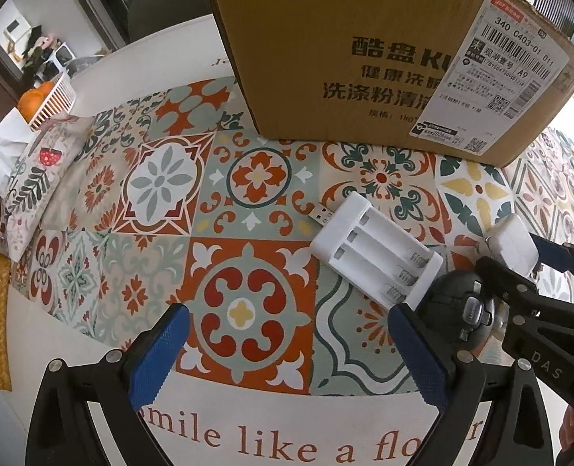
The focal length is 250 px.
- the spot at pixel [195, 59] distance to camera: 26.6cm
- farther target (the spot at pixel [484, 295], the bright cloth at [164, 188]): the bright cloth at [164, 188]
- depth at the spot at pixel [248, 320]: 14.9cm
